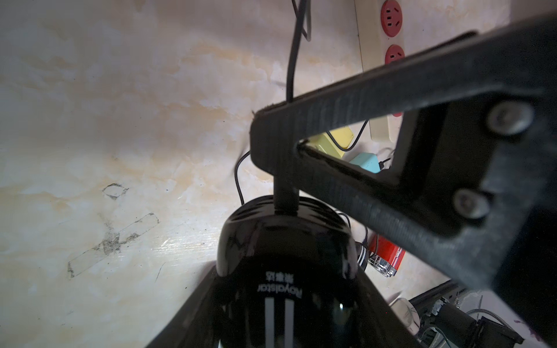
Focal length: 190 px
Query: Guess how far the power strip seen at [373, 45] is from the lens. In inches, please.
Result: Approx. 9.1 in.
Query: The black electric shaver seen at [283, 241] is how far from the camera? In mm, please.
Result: Approx. 66 mm.
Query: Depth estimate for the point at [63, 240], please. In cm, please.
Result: Approx. 14.3 cm.
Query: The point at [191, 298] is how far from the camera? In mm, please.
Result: Approx. 73 mm.
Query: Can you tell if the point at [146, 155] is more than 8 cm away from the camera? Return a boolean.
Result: True
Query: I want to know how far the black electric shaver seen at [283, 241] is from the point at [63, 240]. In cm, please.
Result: Approx. 18.1 cm.
